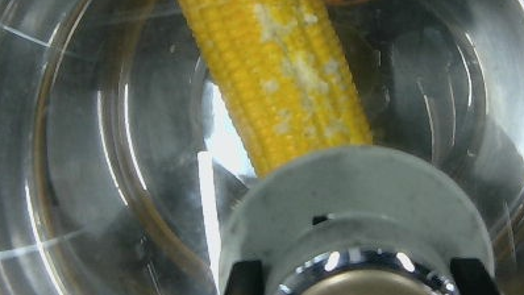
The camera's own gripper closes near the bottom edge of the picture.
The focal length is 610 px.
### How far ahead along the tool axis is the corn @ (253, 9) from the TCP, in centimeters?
about 6.4 centimeters

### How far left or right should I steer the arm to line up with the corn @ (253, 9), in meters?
0.032 meters left

